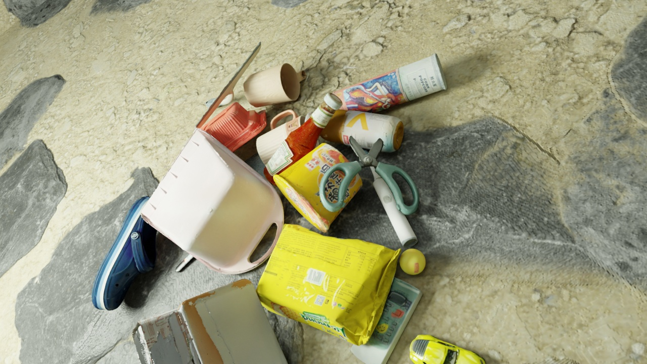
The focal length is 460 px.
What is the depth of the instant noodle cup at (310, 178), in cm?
83.4
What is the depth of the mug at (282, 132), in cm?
96.1
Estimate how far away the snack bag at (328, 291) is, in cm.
75.7
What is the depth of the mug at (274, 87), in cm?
107.7
